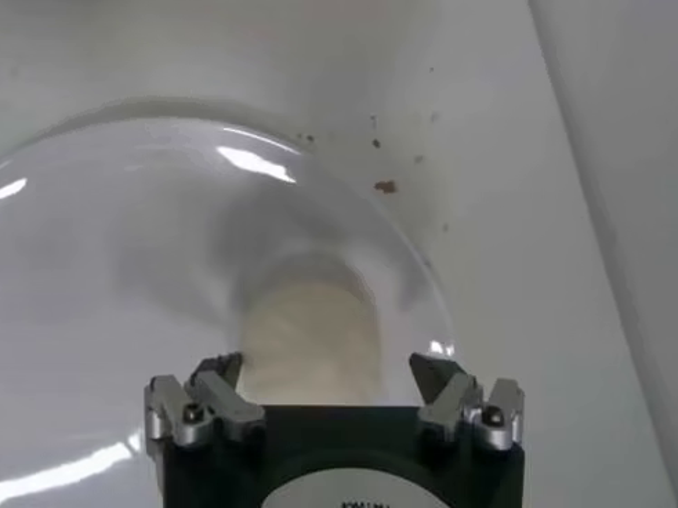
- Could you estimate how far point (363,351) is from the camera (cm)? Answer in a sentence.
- I'd say 27.3cm.
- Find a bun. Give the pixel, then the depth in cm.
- (308,325), 26.3cm
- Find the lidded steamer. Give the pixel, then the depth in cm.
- I can't spot any lidded steamer.
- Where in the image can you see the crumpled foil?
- I don't see a crumpled foil.
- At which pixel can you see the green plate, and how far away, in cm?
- I don't see a green plate.
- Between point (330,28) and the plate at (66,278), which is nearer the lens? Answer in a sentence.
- The plate at (66,278) is nearer the lens.
